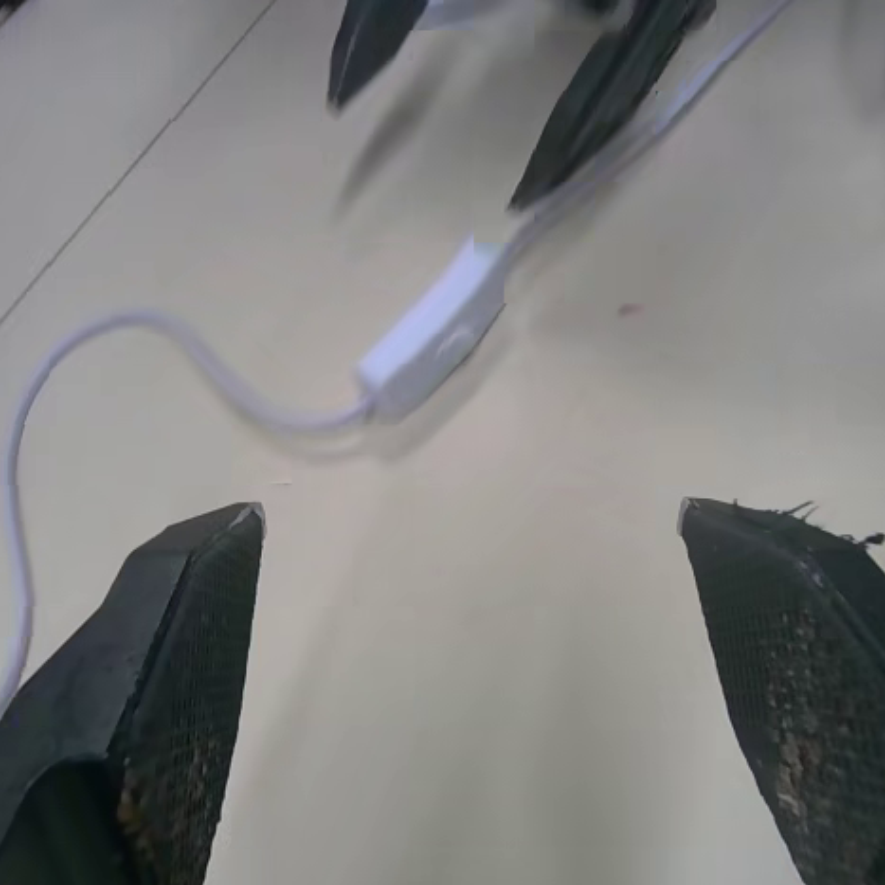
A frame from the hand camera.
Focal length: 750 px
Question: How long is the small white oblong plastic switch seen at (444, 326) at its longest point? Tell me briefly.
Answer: Around 0.061 m, longest side.

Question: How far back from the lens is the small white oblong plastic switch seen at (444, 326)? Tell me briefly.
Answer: It's 0.225 m away.

